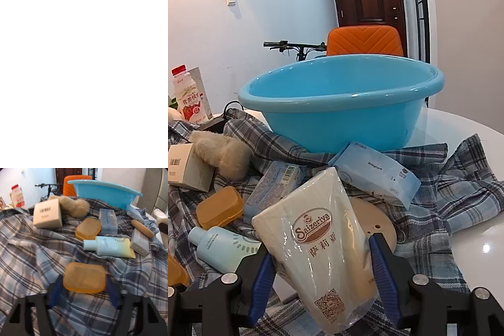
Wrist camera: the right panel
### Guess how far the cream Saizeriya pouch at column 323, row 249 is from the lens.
Approx. 4.2 inches.

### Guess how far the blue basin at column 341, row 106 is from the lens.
Approx. 7.5 inches.

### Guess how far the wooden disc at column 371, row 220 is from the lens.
Approx. 7.6 inches.

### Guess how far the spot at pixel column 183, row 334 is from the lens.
Approx. 1.8 inches.

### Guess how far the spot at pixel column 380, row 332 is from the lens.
Approx. 5.2 inches.

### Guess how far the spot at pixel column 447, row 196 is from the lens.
Approx. 9.3 inches.

